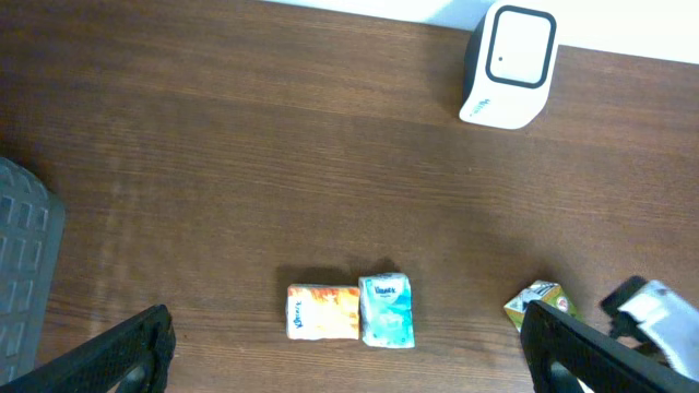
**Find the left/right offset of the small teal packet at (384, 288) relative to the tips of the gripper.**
3.5 cm to the right

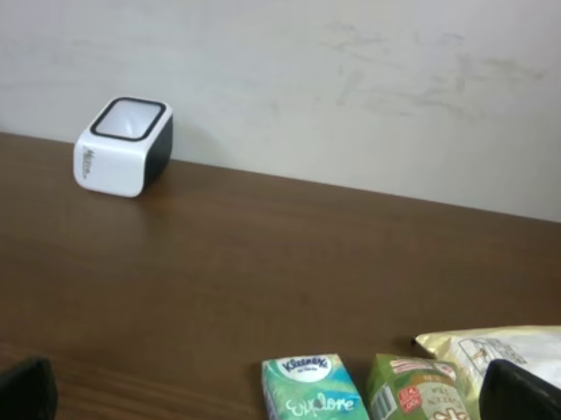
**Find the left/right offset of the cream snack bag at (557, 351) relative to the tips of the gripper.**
19.8 cm to the right

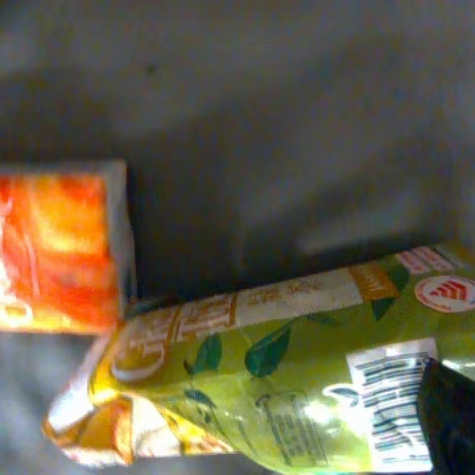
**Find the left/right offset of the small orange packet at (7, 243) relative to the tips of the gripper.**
6.1 cm to the left

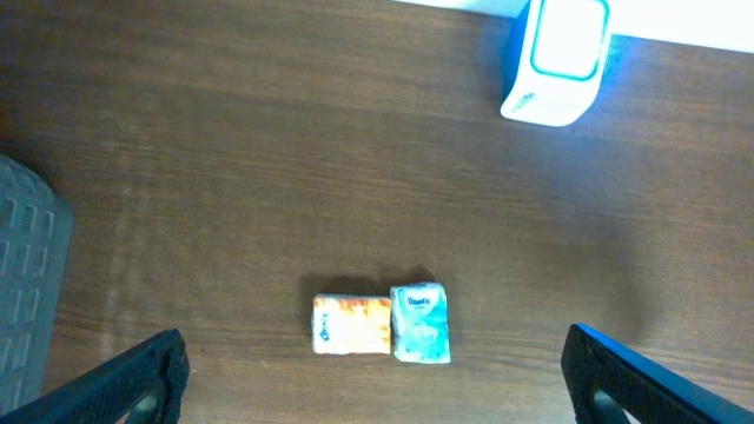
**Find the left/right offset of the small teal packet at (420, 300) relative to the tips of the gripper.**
4.0 cm to the right

